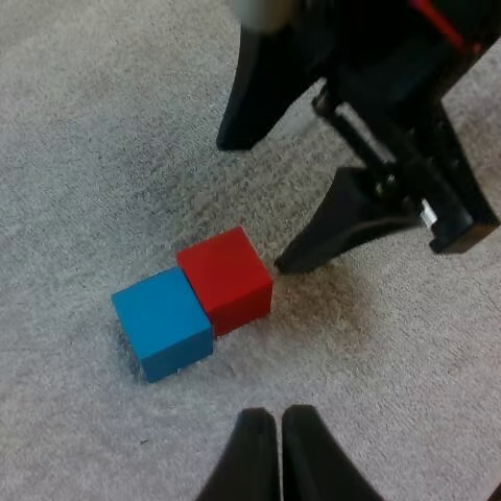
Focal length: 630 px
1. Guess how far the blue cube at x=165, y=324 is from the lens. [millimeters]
approx. 319 mm
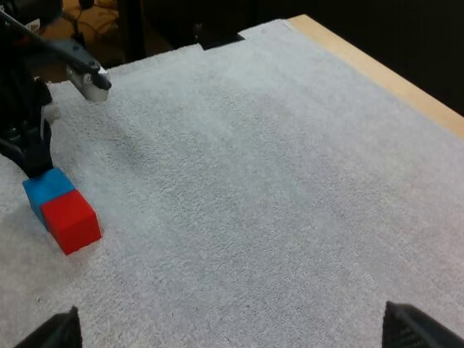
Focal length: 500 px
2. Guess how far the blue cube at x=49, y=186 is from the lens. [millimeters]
approx. 499 mm
